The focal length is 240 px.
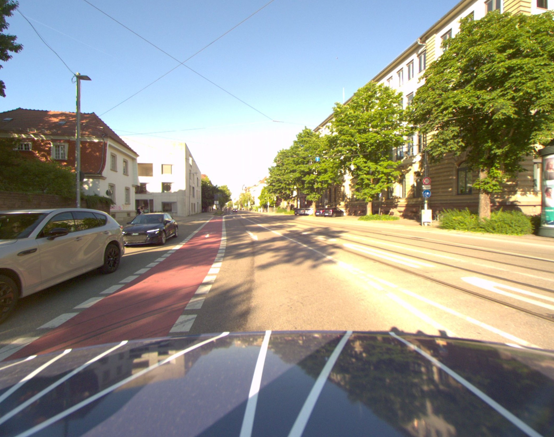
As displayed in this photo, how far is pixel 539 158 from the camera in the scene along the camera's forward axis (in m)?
12.5

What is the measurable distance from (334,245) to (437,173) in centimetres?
2009

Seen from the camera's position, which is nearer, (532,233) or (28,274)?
(28,274)

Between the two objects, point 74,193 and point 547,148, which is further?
point 74,193

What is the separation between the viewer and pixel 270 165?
5889 centimetres

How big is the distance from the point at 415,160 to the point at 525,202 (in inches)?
440

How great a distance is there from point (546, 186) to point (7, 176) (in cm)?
2669

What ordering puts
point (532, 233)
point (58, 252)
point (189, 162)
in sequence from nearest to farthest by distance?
point (58, 252), point (532, 233), point (189, 162)

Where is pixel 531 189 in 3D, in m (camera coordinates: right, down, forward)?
(18.43, -2.11, 18.02)

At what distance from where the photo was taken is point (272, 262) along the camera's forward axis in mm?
7522

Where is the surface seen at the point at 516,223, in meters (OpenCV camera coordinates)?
(12.56, 0.24, 13.08)

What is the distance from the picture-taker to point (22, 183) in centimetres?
1337

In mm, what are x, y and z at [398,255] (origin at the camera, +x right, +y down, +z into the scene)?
(4061, 1238, 8274)

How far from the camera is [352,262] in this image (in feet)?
23.6

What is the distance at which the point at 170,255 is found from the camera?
866 cm

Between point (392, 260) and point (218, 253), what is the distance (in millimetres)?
5882

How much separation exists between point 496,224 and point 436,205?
11265 millimetres

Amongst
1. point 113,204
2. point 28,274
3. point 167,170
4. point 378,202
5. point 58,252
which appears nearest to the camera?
point 28,274

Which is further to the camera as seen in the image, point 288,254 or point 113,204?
point 113,204

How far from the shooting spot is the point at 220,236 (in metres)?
14.1

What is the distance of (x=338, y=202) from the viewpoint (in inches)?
1780

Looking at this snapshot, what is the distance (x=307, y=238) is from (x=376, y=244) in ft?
11.4

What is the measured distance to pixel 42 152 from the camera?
19.6 metres
